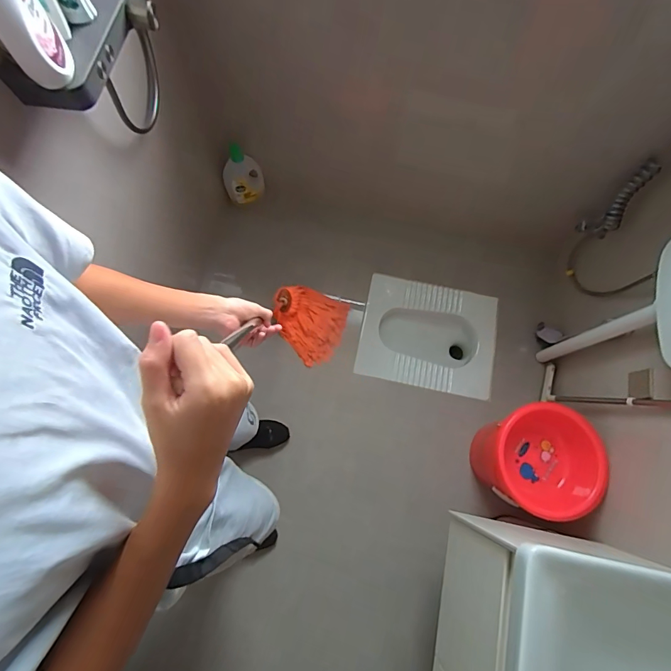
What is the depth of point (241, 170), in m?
1.562
